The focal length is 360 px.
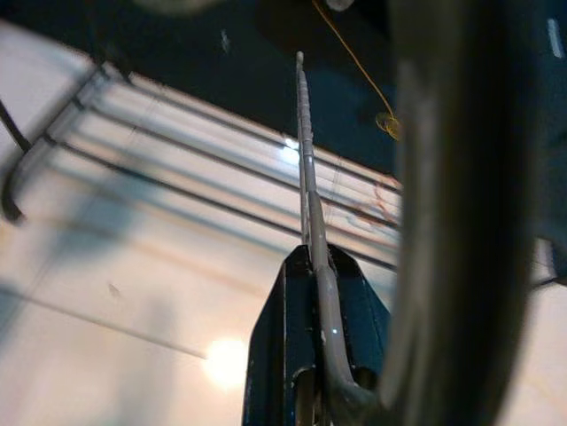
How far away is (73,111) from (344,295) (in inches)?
38.54

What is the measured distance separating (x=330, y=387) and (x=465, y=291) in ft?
0.088

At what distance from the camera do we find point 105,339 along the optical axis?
2.294 feet

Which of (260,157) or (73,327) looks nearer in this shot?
(73,327)

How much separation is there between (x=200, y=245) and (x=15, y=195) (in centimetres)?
40.4

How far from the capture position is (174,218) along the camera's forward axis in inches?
32.69

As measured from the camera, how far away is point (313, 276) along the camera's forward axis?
82 mm

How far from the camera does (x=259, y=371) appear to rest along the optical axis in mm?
62

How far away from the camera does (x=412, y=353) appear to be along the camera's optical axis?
55 mm

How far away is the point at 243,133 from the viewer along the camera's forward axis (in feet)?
3.234

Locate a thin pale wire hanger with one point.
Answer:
[305,178]

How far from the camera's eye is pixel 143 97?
94.2 cm

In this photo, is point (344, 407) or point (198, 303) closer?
point (344, 407)

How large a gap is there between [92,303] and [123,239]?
14.5cm

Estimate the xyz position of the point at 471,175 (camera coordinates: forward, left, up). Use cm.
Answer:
(5.6, -3.0, 0.5)

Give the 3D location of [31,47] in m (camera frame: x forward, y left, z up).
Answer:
(0.910, 0.636, 0.405)

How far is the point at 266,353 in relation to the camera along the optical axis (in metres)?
0.065

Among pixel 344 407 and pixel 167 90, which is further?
pixel 167 90
